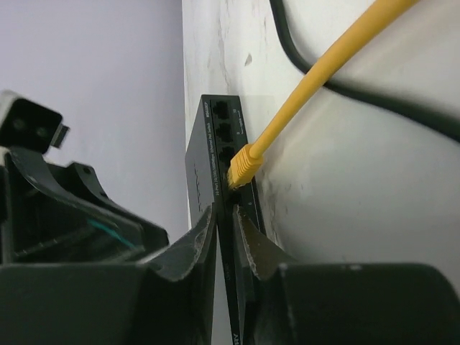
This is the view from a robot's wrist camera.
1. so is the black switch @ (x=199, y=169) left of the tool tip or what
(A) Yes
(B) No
A
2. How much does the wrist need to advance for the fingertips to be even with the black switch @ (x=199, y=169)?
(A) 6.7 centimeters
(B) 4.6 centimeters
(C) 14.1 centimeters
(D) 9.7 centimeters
B
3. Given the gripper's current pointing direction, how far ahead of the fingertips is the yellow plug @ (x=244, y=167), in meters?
0.009 meters.
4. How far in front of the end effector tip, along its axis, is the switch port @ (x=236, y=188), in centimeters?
1.3 centimeters.
